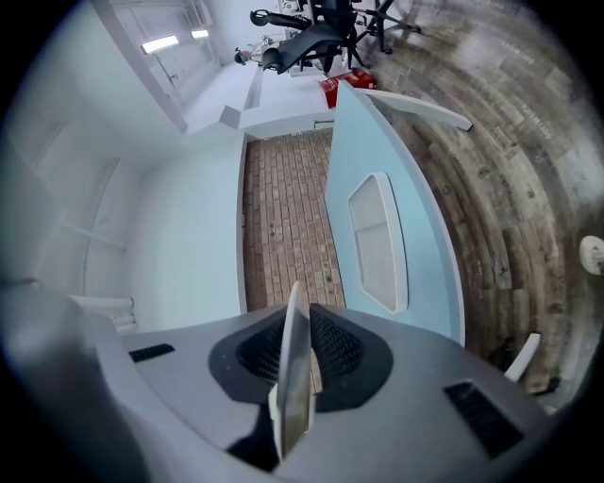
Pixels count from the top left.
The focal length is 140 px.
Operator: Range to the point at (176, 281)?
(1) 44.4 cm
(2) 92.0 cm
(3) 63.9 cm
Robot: 2
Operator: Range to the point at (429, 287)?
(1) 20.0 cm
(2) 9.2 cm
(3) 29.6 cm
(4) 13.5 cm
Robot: 1
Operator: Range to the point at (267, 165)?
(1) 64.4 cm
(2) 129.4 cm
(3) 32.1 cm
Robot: 2
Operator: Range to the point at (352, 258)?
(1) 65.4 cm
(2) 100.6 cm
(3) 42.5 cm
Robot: 1
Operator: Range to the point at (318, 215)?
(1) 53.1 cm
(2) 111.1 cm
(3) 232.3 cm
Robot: 2
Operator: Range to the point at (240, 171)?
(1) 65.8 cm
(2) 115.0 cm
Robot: 2
